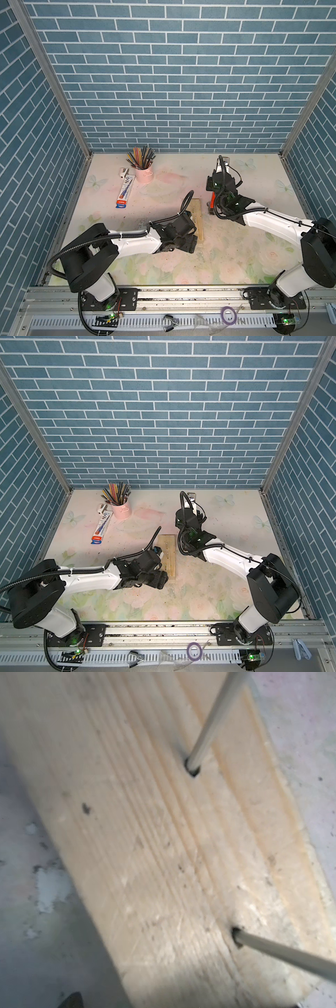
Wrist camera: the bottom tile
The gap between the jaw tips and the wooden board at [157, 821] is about 0.07 m.
